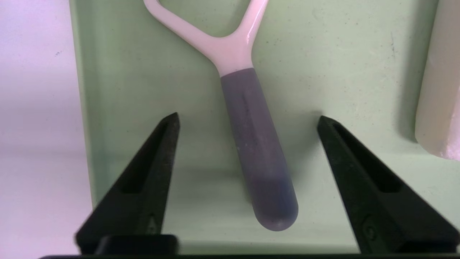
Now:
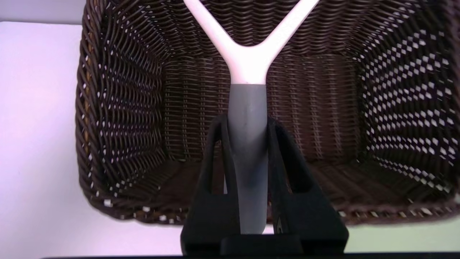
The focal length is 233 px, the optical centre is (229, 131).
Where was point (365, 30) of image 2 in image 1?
out of view
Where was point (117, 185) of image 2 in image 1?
out of view
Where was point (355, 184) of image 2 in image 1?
out of view
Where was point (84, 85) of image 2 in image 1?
out of view
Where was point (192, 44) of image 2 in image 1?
out of view
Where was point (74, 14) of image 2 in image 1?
out of view
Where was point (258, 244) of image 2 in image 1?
on the gripper
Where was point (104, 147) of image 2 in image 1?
out of view
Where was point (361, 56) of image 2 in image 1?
out of view
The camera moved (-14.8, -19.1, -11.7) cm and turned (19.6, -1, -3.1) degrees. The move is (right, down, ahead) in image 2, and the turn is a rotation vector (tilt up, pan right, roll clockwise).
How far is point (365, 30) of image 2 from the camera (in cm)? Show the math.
Same point in image 1: out of view, so can't triangulate
Depth: about 23.4 cm
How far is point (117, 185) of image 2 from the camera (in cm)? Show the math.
Same point in image 1: out of view, so can't triangulate
Depth: about 19.0 cm
